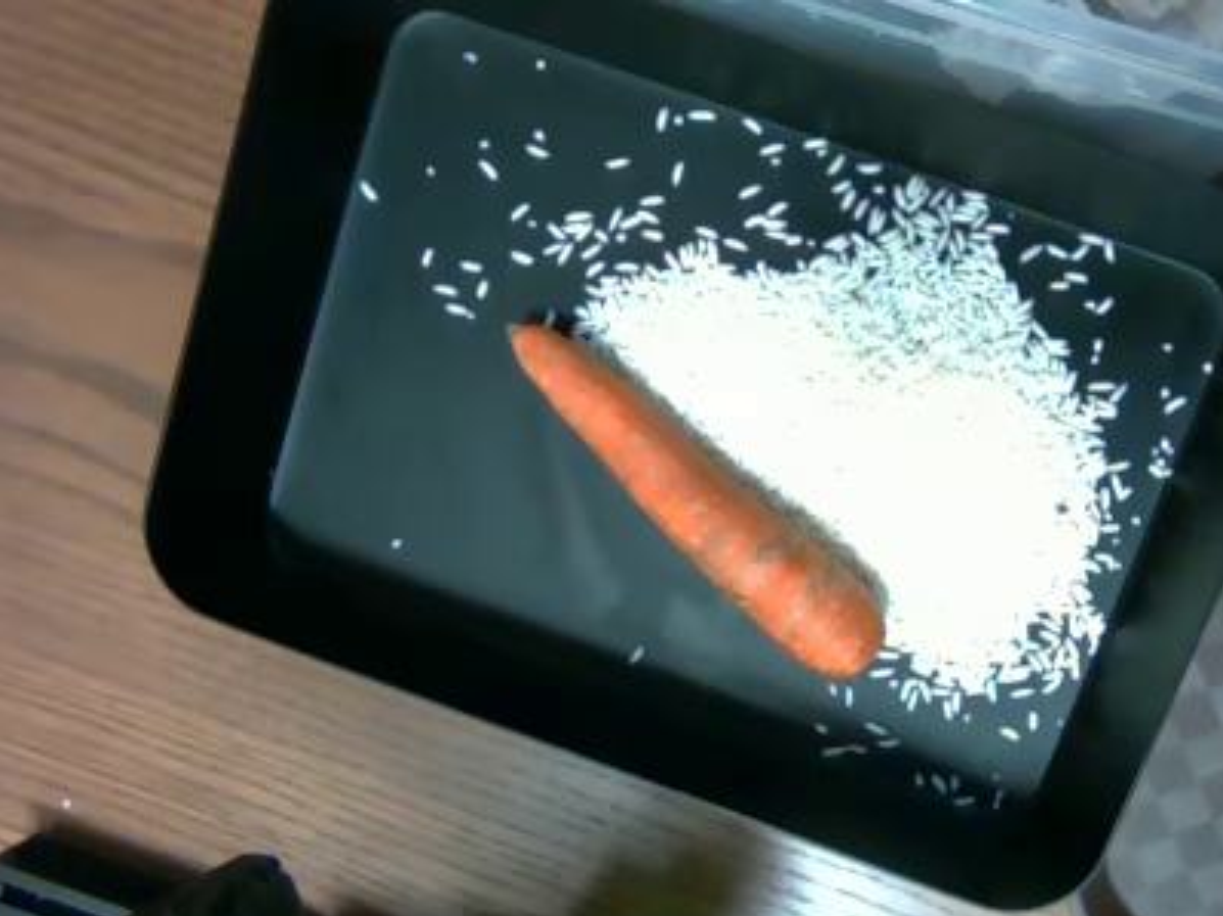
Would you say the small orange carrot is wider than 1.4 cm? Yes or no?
yes

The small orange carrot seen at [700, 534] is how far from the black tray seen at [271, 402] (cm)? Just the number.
13.5

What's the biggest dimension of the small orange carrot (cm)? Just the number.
13.4

